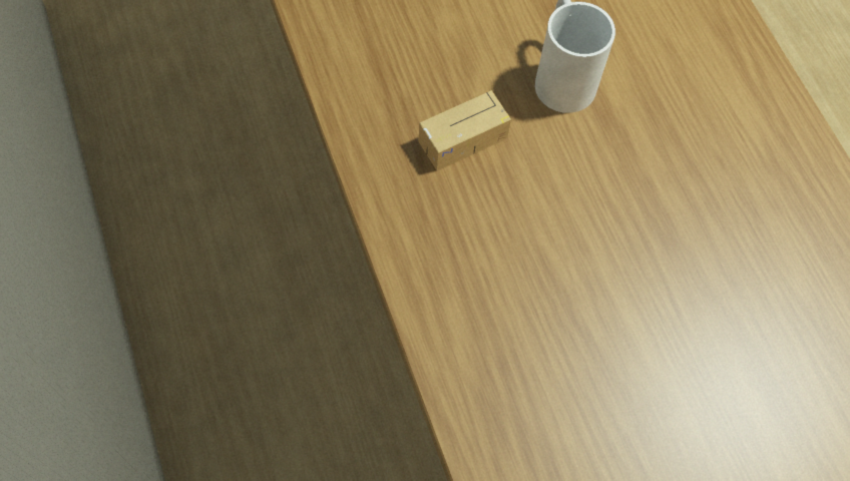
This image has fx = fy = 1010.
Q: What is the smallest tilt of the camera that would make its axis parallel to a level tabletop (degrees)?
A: 64
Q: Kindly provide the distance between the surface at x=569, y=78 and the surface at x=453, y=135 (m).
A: 0.147
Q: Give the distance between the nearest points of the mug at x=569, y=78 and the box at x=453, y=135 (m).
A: 0.063
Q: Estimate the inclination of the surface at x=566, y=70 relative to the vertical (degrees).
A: 0
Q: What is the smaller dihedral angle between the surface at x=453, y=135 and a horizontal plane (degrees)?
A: 0
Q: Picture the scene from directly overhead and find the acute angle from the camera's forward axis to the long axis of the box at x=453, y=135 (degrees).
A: 58
